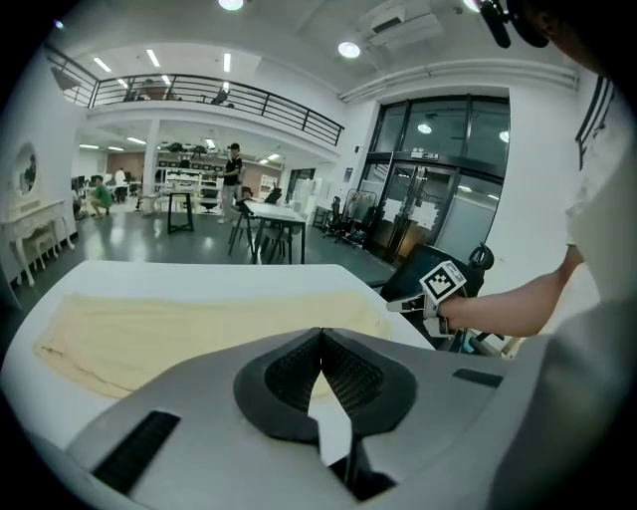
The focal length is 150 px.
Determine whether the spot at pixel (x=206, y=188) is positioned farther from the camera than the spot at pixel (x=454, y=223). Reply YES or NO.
YES

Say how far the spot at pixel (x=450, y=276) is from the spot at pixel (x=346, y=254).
325 cm

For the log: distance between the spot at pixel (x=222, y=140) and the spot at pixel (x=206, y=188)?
214 cm

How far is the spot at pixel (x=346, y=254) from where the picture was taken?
348 cm

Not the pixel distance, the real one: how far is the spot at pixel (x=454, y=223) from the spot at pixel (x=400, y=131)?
278 cm

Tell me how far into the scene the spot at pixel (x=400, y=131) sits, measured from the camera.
306 cm

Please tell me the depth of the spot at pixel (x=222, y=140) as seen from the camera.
404 cm

